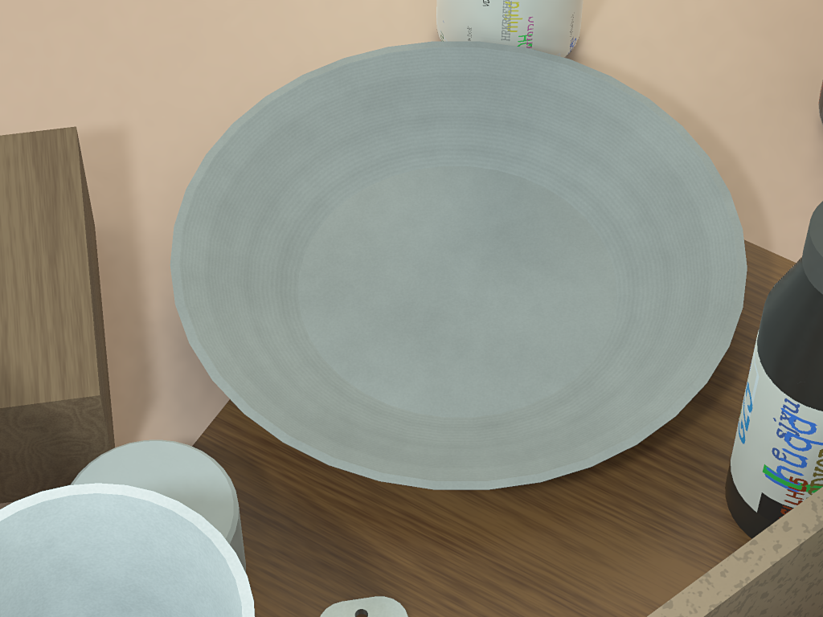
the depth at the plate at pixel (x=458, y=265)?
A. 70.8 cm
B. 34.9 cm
A
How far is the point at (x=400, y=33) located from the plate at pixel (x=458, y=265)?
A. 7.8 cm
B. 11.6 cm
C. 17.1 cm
B
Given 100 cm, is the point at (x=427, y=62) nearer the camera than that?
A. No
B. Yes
B
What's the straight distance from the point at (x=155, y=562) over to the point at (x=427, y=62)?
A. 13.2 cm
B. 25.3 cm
B
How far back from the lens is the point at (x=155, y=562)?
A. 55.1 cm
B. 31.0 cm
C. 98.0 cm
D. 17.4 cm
A
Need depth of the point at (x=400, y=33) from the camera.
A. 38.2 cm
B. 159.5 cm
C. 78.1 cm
C
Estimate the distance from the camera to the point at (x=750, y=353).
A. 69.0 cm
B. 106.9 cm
A
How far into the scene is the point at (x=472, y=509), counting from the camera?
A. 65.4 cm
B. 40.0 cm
A
